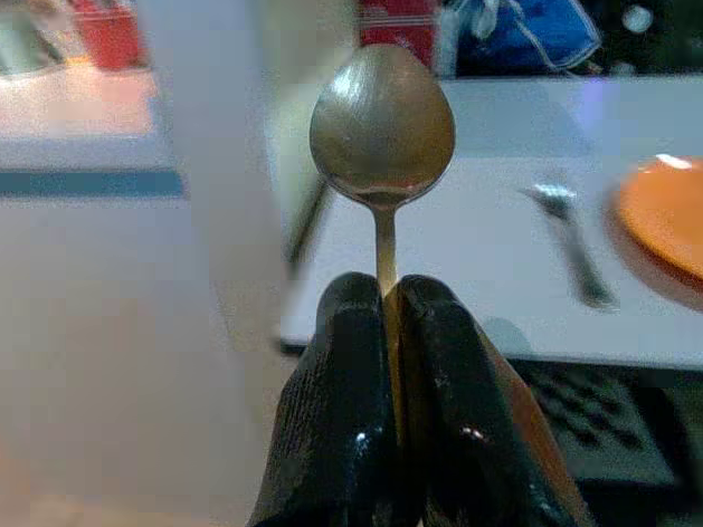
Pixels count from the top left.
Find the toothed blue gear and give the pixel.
I can't find the toothed blue gear in this picture.
Which one is deeper in the image, the spot at 521,328 or the spot at 520,274? Answer in a sentence.
The more distant is the spot at 520,274.
Find the fork. Give the pixel, then the depth in inches.
570,222, 14.6 inches
Is a metal spoon visible? Yes or no?
yes
